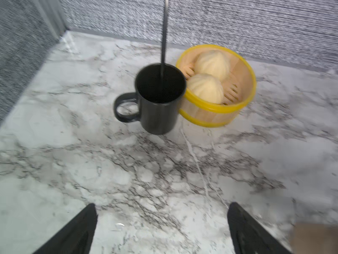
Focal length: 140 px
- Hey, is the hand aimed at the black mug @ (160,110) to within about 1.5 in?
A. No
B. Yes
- B
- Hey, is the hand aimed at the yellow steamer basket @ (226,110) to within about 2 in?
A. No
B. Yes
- A
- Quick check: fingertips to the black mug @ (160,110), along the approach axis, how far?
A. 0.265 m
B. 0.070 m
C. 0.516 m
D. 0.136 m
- D
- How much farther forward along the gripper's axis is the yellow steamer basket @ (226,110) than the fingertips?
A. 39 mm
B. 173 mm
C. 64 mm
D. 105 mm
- B
